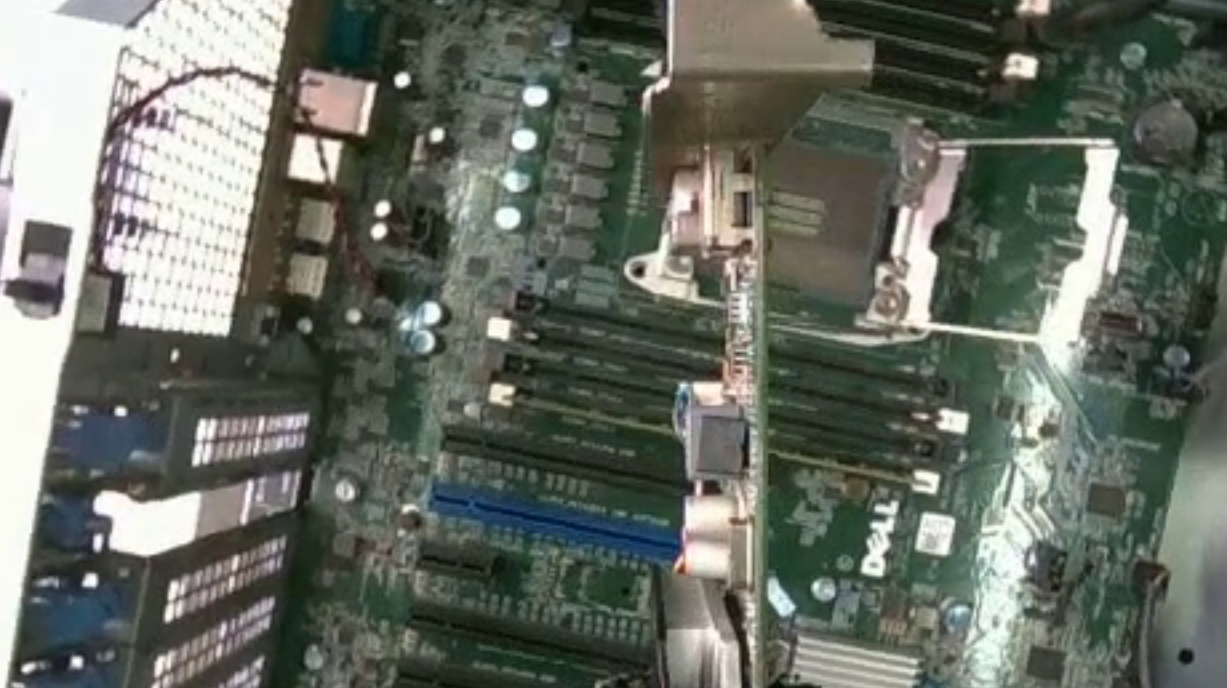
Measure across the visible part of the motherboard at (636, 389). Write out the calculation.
Real span: about 29.2 cm
Endpoints: (297, 337), (1173, 473)
Span in pixels = sqrt((1173 - 297)^2 + (473 - 337)^2) = 886 px
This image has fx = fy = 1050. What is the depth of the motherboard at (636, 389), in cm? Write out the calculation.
Distance = focal length * real span / span in pixels = 1050 * 29.2 / 886 = 34.6 cm
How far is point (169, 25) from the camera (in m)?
0.243
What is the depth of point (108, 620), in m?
0.241
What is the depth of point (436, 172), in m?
0.346
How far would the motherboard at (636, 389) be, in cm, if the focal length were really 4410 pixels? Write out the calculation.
Distance = focal length * real span / span in pixels = 4410 * 29.2 / 886 = 145.3 cm
